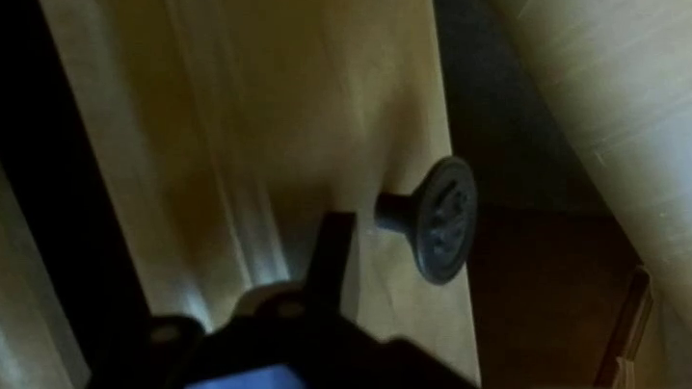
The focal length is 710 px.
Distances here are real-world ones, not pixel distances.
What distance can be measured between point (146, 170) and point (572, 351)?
637mm

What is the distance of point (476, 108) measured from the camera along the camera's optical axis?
0.903 meters

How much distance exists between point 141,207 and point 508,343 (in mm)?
636

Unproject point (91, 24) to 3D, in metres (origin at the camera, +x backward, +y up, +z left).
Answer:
(-0.118, 0.028, 0.041)

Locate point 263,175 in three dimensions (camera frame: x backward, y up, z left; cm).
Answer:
(-14.8, 0.4, 1.7)

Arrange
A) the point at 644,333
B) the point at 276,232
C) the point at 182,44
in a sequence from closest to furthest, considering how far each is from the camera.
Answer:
the point at 182,44
the point at 276,232
the point at 644,333

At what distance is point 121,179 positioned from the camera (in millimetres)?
133

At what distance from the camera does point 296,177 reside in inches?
6.14

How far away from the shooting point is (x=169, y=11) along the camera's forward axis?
0.125 m

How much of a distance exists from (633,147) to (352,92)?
0.280 meters

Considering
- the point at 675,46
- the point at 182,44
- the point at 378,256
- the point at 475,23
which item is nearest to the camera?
the point at 182,44

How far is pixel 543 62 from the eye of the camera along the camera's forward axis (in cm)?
40.3

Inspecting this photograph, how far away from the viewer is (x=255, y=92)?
14.3cm

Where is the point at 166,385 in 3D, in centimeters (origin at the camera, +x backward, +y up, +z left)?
(-10.1, -2.6, 2.4)

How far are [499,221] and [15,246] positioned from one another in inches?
33.16

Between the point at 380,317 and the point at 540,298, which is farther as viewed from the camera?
the point at 540,298

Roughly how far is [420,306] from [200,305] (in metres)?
0.081

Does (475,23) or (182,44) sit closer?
(182,44)

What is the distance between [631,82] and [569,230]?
1.738 ft

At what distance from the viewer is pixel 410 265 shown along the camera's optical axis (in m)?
0.201

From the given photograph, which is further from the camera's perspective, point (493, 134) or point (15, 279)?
point (493, 134)

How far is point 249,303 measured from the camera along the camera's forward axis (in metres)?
0.129

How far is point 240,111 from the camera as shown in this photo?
0.461 ft
